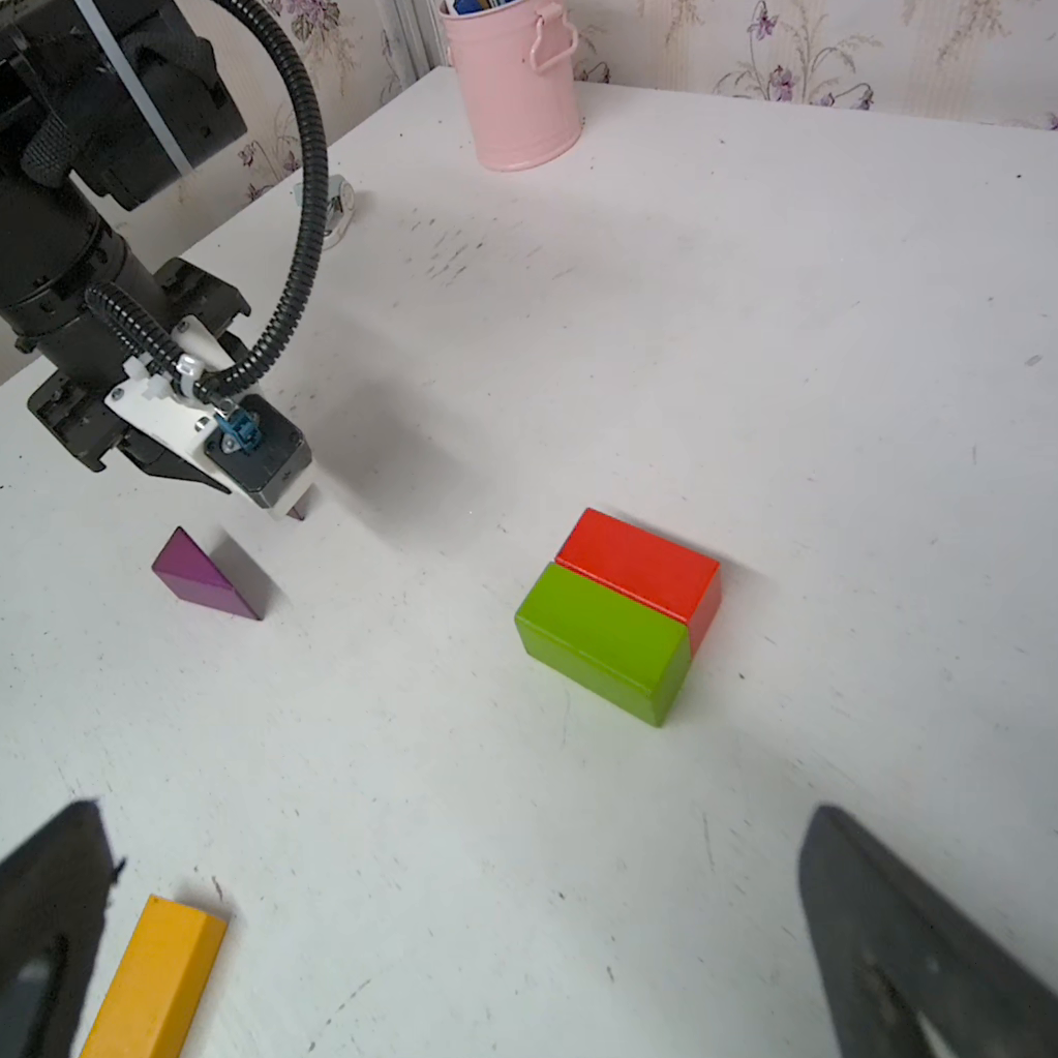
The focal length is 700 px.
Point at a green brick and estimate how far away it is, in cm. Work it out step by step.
Pixel: (612, 644)
Opposite edges: (581, 684), (627, 596)
Apparent span = sqrt((627 - 581)^2 + (684 - 596)^2) = 99 px
Real span ≈ 3.6 cm
Distance = focal length * real span / apparent span = 700 * 3.6 / 99 = 25.5 cm
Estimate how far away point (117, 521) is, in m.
0.436
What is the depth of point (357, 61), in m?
0.773
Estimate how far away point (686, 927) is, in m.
0.224
